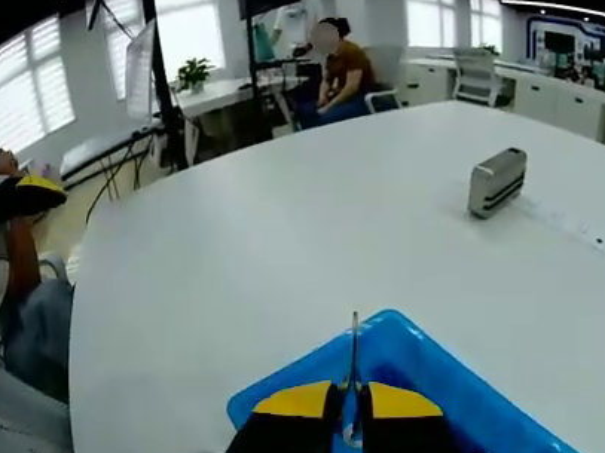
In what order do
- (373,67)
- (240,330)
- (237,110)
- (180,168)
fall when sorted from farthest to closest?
(237,110)
(373,67)
(180,168)
(240,330)

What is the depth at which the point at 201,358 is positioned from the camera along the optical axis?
23.9 centimetres

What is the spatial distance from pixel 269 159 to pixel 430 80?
272.6 centimetres

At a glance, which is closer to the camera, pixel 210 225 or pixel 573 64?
pixel 210 225

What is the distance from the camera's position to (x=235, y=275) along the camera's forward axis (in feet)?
1.067

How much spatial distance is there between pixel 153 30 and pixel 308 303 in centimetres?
65.8

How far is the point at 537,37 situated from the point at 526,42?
661mm

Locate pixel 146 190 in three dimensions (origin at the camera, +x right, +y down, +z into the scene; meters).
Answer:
(-0.327, -0.074, 0.595)

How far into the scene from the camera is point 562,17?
363.7 centimetres

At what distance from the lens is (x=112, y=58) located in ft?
9.686

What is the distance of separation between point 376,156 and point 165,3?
4093mm

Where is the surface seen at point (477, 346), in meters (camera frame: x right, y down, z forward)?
(0.133, 0.094, 0.202)

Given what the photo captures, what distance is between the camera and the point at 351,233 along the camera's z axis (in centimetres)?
35.8

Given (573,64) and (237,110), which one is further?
(573,64)

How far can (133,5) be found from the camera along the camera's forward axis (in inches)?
107.64

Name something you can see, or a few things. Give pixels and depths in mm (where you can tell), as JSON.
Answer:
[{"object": "tweezers", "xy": [353, 349]}, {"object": "container", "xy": [521, 438], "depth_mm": 99}]

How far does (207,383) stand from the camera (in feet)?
0.712

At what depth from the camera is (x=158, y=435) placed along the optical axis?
178 mm
